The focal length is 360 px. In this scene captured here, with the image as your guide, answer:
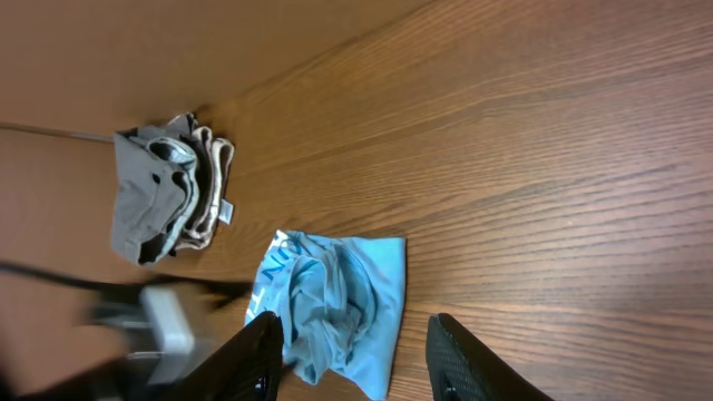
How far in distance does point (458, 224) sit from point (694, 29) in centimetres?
26.4

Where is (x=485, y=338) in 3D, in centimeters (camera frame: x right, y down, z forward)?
(13.6, 14.3, 37.1)

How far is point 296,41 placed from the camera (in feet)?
1.753

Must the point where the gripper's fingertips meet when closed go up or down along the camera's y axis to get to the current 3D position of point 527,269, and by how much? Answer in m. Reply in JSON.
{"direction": "down", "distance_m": 0.035}

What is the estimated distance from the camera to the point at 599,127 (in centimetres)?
33.7

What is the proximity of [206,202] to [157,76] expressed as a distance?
0.228m

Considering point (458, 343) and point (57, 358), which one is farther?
point (57, 358)

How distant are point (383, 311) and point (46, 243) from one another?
83.2 centimetres

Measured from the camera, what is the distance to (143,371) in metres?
0.228

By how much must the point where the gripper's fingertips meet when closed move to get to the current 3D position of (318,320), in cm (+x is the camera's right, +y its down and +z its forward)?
(-4.0, 10.4, 32.0)

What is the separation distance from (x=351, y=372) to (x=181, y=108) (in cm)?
61.4

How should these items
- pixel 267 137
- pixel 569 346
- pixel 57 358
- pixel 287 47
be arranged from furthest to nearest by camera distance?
pixel 57 358 > pixel 267 137 > pixel 287 47 > pixel 569 346

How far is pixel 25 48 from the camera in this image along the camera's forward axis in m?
0.503

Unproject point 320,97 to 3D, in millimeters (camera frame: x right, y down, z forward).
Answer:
(-51, -158, 562)

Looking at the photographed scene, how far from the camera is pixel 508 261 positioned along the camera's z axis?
1.209ft

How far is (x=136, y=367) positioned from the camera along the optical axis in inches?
9.01

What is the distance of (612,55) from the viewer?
1.114 ft

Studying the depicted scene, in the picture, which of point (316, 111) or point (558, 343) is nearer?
point (558, 343)

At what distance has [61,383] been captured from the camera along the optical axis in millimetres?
217

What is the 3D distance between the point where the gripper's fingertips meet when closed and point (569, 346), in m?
0.321

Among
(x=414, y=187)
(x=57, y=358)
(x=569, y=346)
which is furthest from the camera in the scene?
(x=57, y=358)

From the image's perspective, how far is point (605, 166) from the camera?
1.085 feet

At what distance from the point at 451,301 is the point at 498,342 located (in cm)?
6.1

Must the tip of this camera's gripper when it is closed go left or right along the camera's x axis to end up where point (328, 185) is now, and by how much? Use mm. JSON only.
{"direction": "left", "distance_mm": 36}

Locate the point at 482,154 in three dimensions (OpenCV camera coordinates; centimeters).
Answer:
(14.4, -5.0, 40.0)

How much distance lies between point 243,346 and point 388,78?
46.6cm
